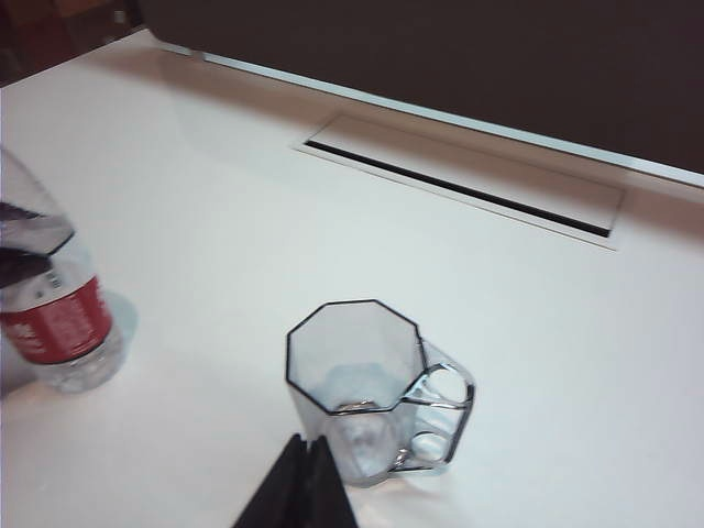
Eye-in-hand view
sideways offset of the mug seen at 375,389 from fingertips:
right by 0.7 in
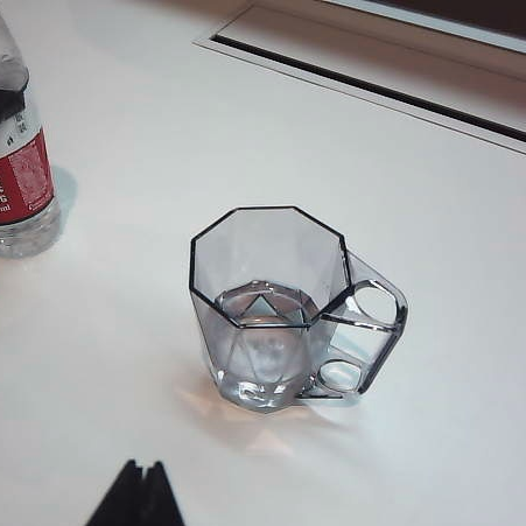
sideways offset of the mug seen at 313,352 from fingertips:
right by 2.6 in
